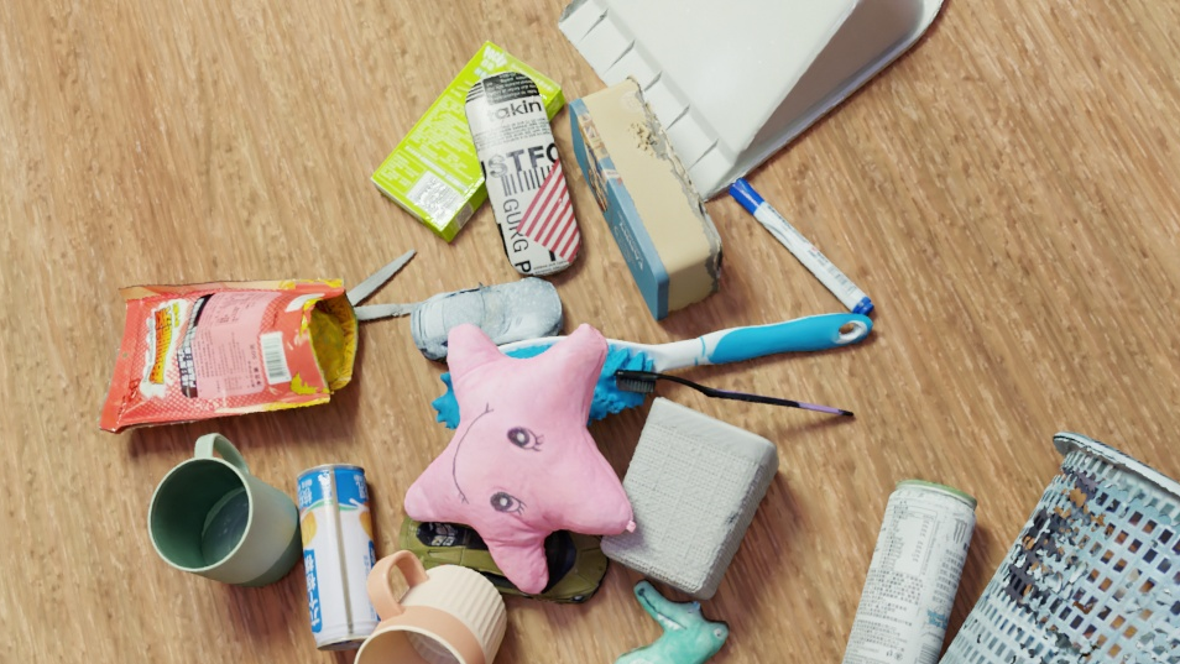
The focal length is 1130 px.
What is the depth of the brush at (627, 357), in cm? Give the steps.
Edges: (443, 374), (865, 338)
Actual size across the view ≈ 31.1 cm
Apparent size = √((865 - 443)² + (374 - 338)²) = 424 px
Depth = focal length × actual size / apparent size = 1130 × 31.1 / 424 = 82.9 cm
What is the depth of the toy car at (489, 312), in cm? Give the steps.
Edges: (411, 333), (560, 301)
Actual size across the view ≈ 12.0 cm
Apparent size = √((560 - 411)² + (333 - 301)²) = 152 px
Depth = focal length × actual size / apparent size = 1130 × 12.0 / 152 = 89.2 cm
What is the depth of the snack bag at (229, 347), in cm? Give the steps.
Edges: (115, 360), (357, 350)
Actual size across the view ≈ 19.3 cm
Apparent size = √((357 - 115)² + (360 - 350)²) = 242 px
Depth = focal length × actual size / apparent size = 1130 × 19.3 / 242 = 90.1 cm
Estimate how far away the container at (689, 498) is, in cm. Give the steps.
Edges: (720, 420), (657, 581)
Actual size across the view ≈ 12.1 cm
Apparent size = √((720 - 657)² + (581 - 420)²) = 173 px
Depth = focal length × actual size / apparent size = 1130 × 12.1 / 173 = 79.0 cm
